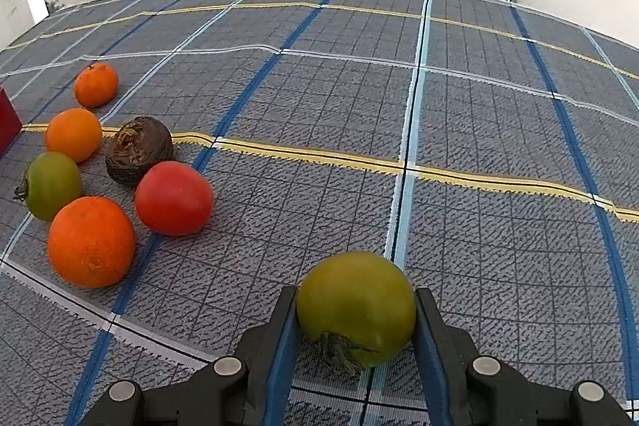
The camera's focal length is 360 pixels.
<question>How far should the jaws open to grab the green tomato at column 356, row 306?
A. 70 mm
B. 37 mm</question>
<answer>B</answer>
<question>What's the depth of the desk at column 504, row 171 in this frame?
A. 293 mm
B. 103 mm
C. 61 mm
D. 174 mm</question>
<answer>D</answer>
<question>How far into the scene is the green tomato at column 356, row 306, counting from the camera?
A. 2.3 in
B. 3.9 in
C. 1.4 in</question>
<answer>B</answer>
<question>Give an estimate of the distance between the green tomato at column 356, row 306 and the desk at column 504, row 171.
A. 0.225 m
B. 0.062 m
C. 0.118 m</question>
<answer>C</answer>
